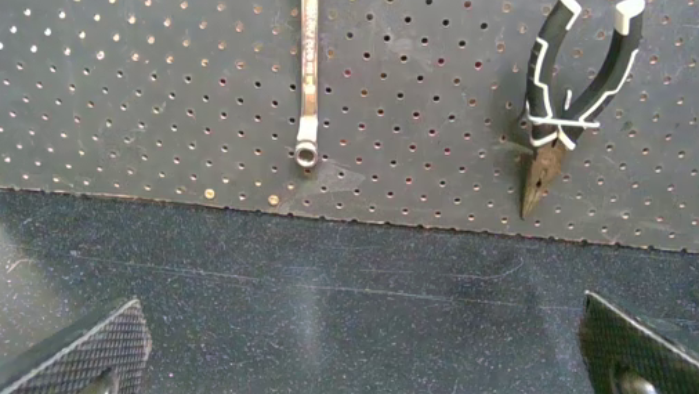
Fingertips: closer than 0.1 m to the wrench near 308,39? no
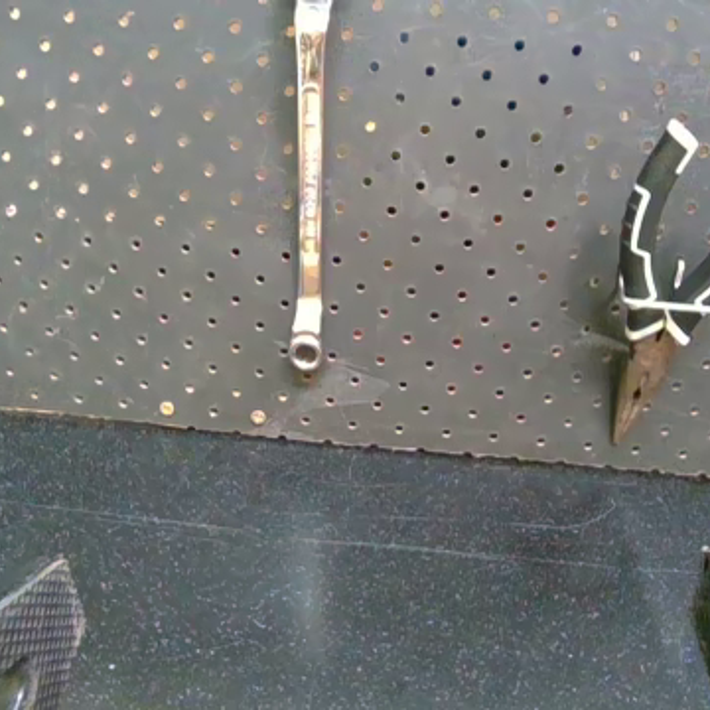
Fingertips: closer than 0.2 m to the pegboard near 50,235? no
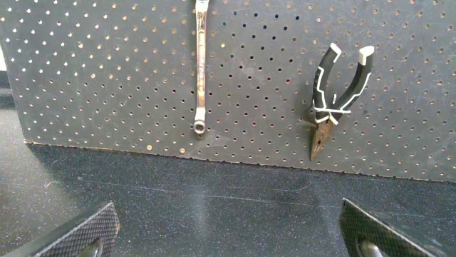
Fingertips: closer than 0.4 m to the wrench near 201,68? yes
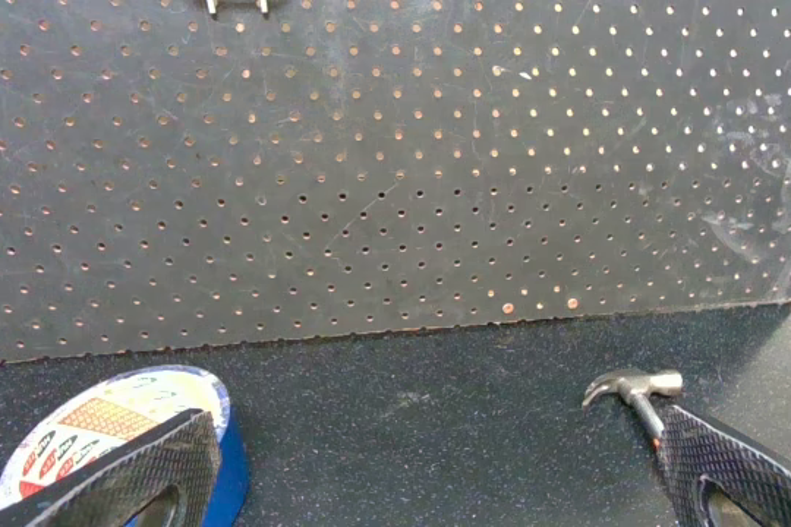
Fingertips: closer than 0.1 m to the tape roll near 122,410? no
